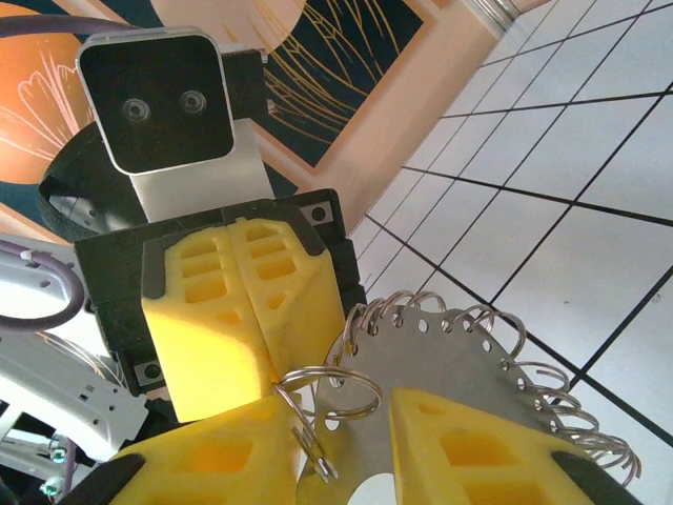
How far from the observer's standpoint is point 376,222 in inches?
25.35

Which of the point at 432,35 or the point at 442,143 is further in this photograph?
the point at 432,35

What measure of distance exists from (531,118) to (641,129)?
0.150 meters

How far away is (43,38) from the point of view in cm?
61.2

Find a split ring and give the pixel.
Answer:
[347,375]

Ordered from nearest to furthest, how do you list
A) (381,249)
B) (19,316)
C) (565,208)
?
(19,316), (565,208), (381,249)

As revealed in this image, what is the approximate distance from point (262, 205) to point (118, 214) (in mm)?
99

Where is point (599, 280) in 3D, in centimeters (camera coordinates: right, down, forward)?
(16.3, 1.4, 25.4)

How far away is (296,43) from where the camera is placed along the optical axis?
67.2cm

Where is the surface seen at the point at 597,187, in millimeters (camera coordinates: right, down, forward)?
(191, -51, 301)

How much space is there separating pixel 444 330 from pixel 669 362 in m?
0.141

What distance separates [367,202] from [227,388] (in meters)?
0.679

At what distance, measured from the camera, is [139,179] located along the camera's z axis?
5.80 inches

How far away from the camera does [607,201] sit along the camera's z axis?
28.7 cm

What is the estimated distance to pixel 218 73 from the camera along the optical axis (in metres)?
0.137

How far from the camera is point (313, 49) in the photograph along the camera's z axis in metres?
0.679

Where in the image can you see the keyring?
(376, 390)

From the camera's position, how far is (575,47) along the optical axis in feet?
1.468

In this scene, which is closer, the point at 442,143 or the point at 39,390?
the point at 39,390
